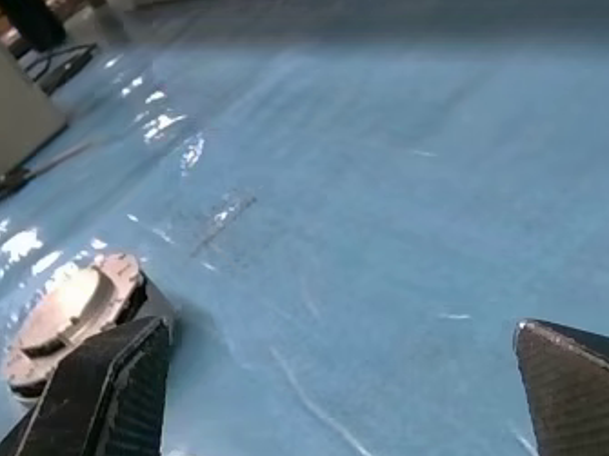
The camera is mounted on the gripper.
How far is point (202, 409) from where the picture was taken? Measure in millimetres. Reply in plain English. Point (202, 409) has a depth from the camera of 303 millimetres.
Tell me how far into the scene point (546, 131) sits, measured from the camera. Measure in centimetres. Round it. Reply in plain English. The distance between the lens and point (546, 131) is 32 centimetres.
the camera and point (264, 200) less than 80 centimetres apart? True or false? True.
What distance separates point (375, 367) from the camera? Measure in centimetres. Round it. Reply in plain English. Point (375, 367) lies at roughly 27 centimetres from the camera.
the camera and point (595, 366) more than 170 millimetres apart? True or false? False.
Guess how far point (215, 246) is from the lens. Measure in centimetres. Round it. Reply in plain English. In camera coordinates, point (215, 246) has a depth of 40 centimetres.
